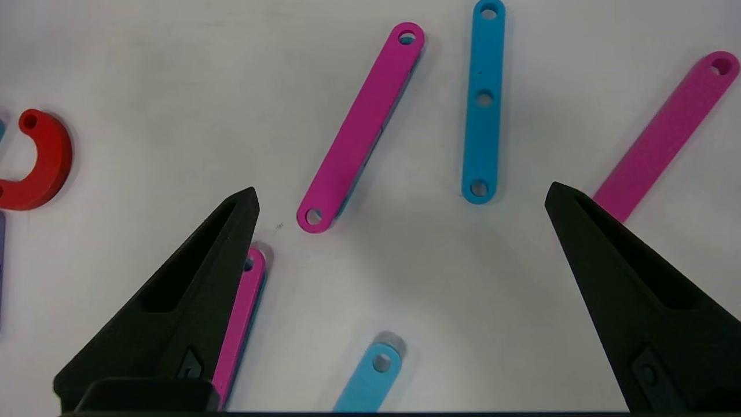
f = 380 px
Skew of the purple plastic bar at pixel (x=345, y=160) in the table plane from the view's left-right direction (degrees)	62 degrees
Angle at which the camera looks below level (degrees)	80 degrees
